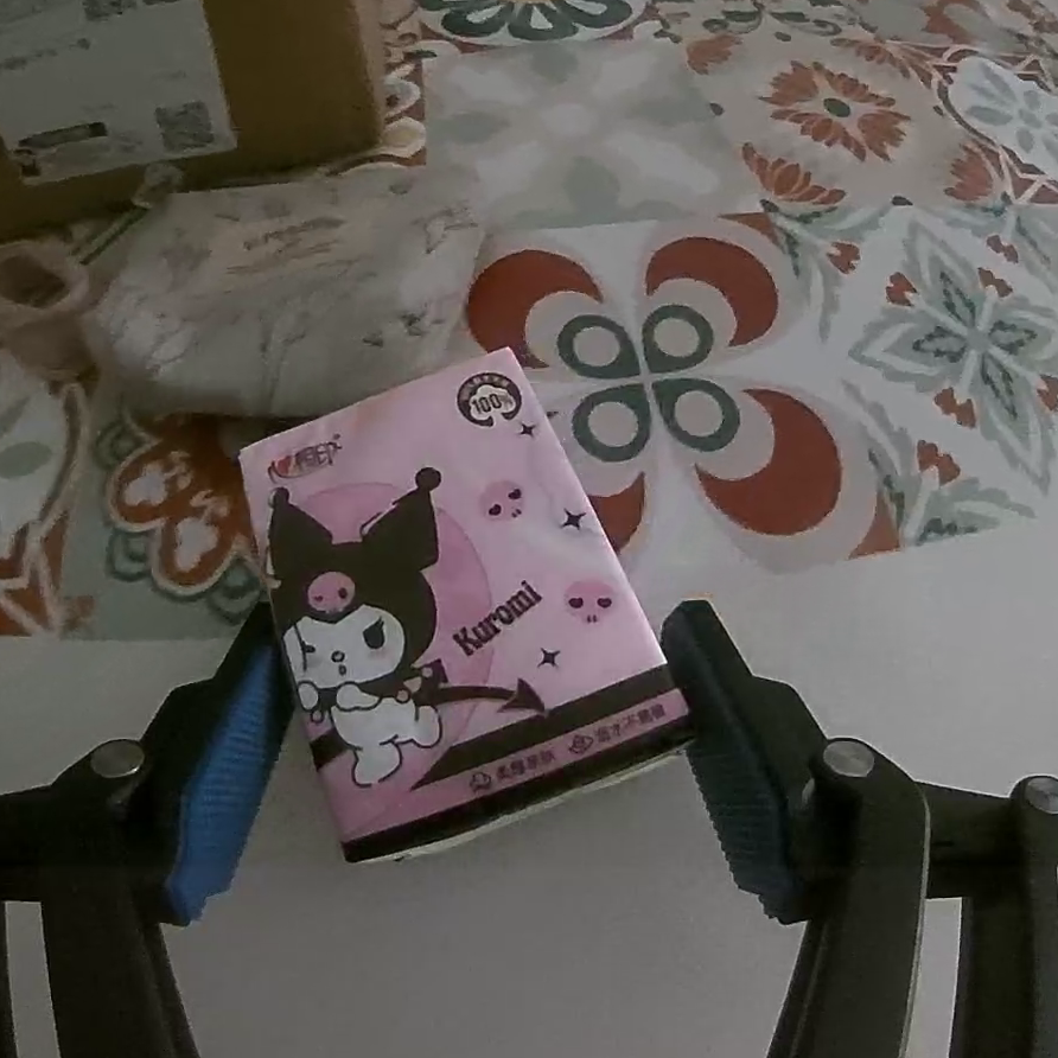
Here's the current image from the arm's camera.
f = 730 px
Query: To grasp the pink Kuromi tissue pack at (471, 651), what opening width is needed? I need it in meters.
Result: Approximately 0.050 meters.
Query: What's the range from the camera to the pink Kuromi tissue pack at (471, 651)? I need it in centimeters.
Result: Depth: 9.7 centimeters.
